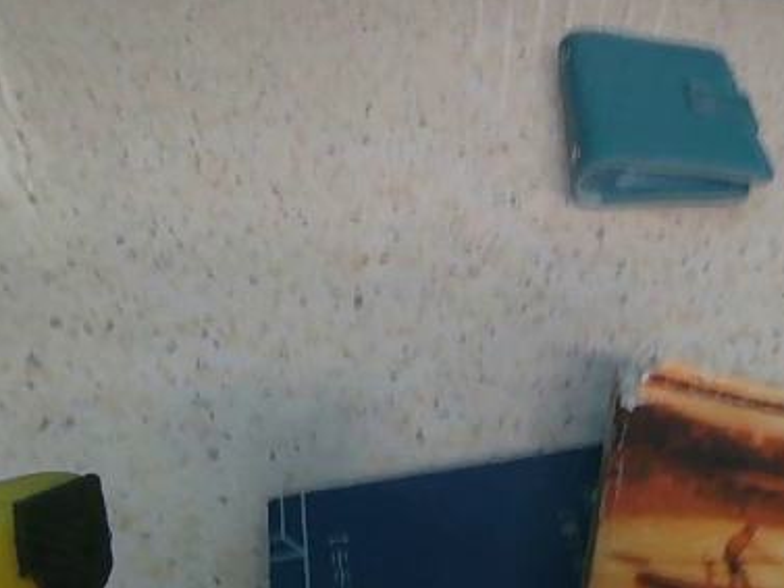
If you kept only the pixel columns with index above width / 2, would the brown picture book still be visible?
yes
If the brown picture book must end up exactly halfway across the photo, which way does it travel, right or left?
left
